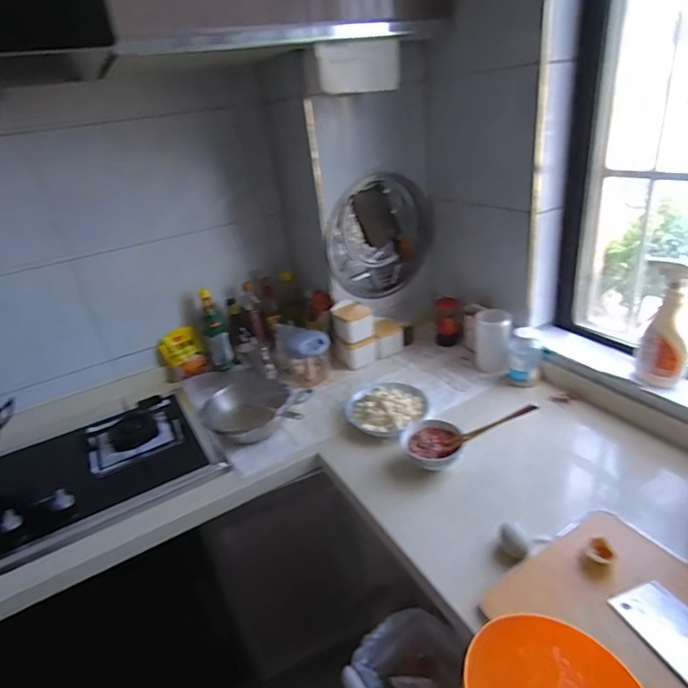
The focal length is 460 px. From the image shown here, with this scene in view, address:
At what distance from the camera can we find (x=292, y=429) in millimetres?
1133

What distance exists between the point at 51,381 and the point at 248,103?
930 mm

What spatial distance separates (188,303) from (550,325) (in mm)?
1029

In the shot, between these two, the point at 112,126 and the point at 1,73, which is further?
the point at 112,126

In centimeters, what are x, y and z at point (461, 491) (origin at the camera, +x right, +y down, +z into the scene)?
(23.4, 29.3, 92.5)

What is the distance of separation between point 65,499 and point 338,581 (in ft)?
2.281

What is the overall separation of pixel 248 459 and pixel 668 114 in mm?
1188

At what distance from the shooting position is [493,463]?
101.1 cm

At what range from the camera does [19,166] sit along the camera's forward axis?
1.118m

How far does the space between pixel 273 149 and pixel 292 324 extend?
1.615 ft

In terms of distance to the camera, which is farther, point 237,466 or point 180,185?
point 180,185

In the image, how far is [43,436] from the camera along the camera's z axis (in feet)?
3.686

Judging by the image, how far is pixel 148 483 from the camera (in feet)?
3.547

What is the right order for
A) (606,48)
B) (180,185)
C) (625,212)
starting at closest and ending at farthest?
(606,48)
(625,212)
(180,185)

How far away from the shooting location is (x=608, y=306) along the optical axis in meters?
1.230

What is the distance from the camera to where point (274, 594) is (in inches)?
45.92

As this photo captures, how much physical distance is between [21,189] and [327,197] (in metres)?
0.755

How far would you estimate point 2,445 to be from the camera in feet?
3.487

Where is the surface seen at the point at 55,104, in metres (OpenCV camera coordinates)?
(-0.677, -0.561, 1.089)

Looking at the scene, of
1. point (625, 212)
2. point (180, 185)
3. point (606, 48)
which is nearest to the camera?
point (606, 48)

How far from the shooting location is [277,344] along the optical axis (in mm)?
1385

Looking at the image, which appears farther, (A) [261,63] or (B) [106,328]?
(B) [106,328]

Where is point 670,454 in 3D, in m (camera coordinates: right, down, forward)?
(0.682, 0.231, 0.969)
